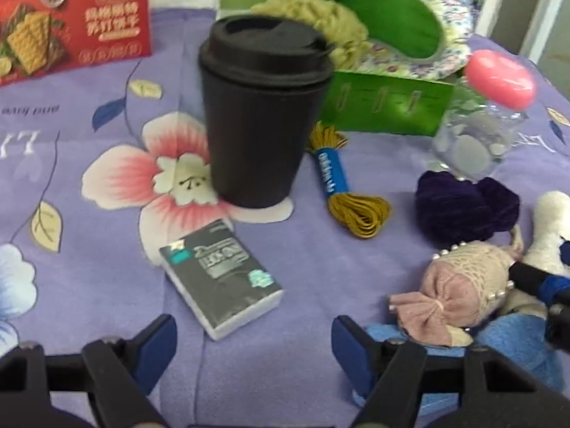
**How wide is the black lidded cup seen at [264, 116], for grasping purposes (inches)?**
about 2.9in

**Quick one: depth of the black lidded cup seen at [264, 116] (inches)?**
about 8.3in

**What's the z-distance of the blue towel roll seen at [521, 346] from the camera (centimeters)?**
about 16.8cm

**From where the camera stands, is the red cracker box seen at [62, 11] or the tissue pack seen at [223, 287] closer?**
the tissue pack

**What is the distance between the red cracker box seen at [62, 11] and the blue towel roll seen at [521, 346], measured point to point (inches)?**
about 20.2in

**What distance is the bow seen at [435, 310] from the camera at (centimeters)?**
about 19.5cm

